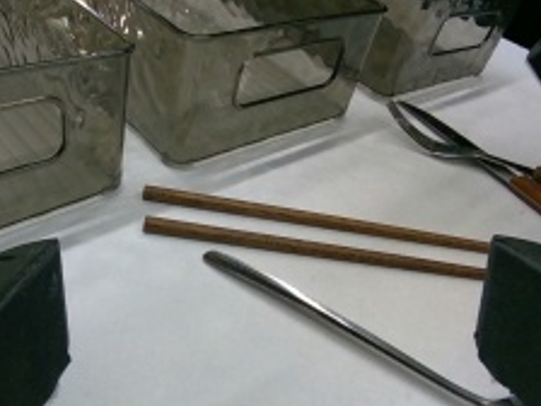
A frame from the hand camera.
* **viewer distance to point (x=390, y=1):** 37.8 centimeters.
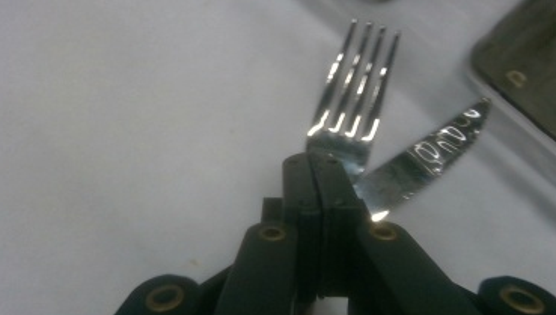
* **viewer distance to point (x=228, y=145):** 12.7 centimeters.
